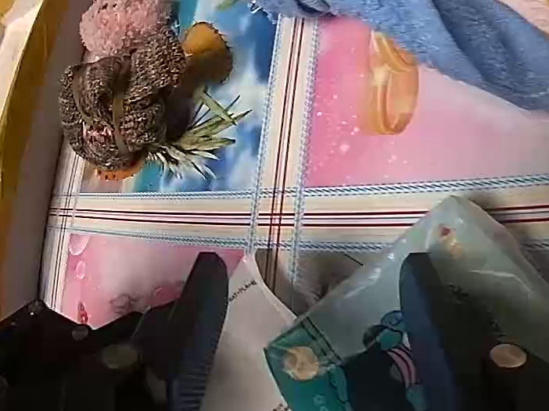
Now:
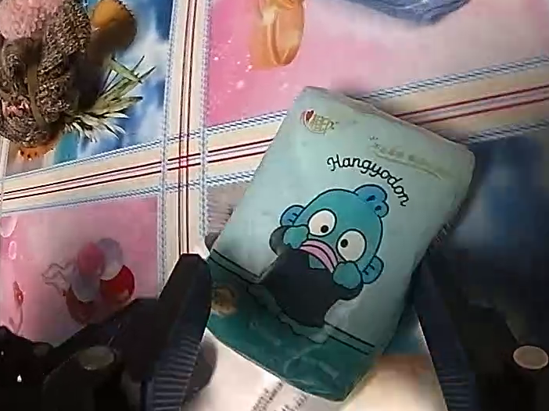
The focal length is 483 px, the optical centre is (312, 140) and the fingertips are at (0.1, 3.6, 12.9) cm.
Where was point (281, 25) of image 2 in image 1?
[393, 88]
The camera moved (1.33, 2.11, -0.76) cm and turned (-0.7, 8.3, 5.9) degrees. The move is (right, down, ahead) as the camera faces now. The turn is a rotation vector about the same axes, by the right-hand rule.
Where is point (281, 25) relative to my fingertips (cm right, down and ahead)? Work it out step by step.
Same point in image 1: (393, 88)
Lens distortion: small
With the camera's turn undone = (393, 88) rotated by (0.7, -8.3, -5.9) degrees = (316, 78)
Shift in y = 78 - 25 = 53 px
Pixels from centre = 78 - 140 = -62 px
Depth = (focal length × move down - pixels from centre × move ahead) / shift = (483 × 2.11 - (-62) × (-0.76)) / 53 = (1019.13 - 47.12) / 53 = 972.01 / 53 = 18.3 cm
Right of the camera = (x - centre x) × depth / focal length = (281 - 312) × 18.3 / 483 = -1.2 cm
Down from the camera = (y - centre y) × depth / focal length = (25 - 140) × 18.3 / 483 = -4.4 cm
From the fingertips = (right, down, depth) - fingertips = (-1.2, -4.4, 18.3) - (0.1, 3.6, 12.9) = (-1.3, -8.0, 5.4) cm
Is that point where the fingertips would close? no
